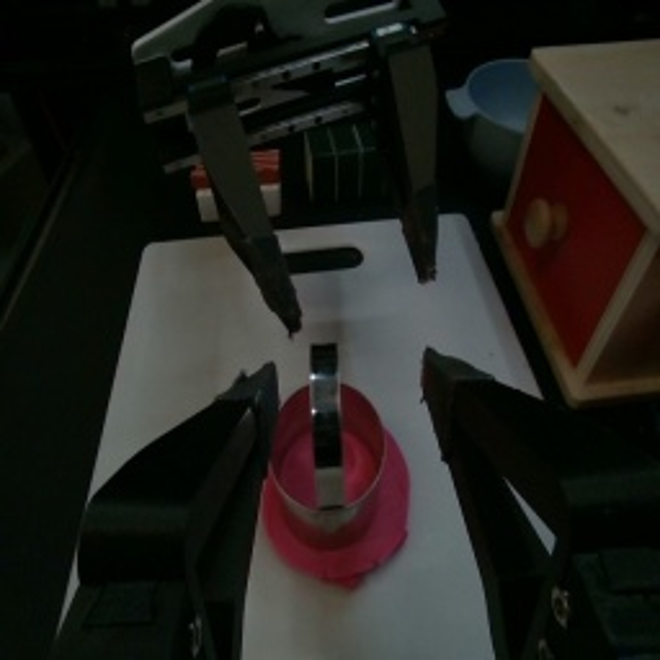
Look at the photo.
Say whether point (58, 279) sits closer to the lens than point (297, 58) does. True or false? false
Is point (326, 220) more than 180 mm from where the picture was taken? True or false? true
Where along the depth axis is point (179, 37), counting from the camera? 168 mm
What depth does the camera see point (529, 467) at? 81 mm
